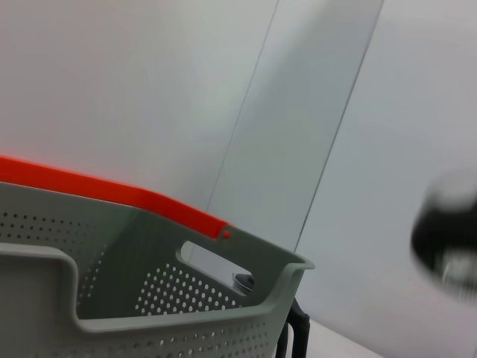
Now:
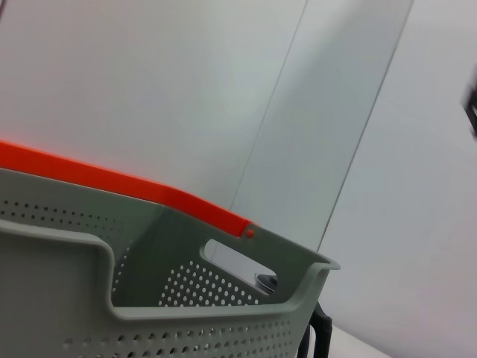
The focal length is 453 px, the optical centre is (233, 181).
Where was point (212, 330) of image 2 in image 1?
[185, 336]
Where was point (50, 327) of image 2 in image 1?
[13, 343]
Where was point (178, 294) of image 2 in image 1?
[155, 298]
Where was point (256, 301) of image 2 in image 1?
[233, 302]
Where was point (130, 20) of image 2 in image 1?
[97, 21]
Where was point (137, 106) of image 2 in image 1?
[108, 108]
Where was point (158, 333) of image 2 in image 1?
[128, 343]
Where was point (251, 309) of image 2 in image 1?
[225, 314]
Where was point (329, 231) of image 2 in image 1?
[307, 227]
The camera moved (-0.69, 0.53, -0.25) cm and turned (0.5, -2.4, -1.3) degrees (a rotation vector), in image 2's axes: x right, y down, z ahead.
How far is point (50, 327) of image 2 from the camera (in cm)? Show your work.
Match in image 1: (13, 343)
Lens distortion: small
Corrected for the turn = (13, 343) rotated by (-0.5, 2.4, 1.3) degrees = (32, 340)
Disparity in x = 32 − 50 = -18 px
Pixels from centre = 32 − 233 = -201 px
Depth = (focal length × move right − pixels from centre × move ahead) ÷ disparity = (453 × (-0.69) − (-201) × (-0.25)) ÷ (-18) = (-312.57 − 50.25) ÷ (-18) = -362.82 ÷ (-18) = 20.2 cm
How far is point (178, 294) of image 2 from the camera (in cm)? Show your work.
Match in image 1: (155, 298)
Lens distortion: small
Corrected for the turn = (155, 298) rotated by (-0.5, 2.4, 1.3) degrees = (172, 300)
Disparity in x = 172 − 178 = -6 px, too small to triangulate
Estimated depth ≈ 53.2 cm
